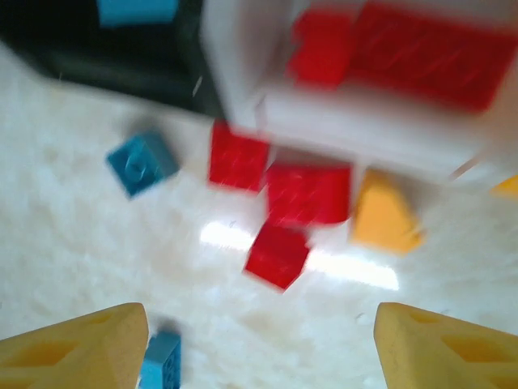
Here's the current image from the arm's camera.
To move the view from the red lego at (279, 250) over to the orange-yellow sloped brick at (385, 224), should the frame pan left or right?
1) right
2) left
1
To blur out the orange-yellow sloped brick at (385, 224) for privacy, which half of the image can stay sharp, right or left?
1) right
2) left
2
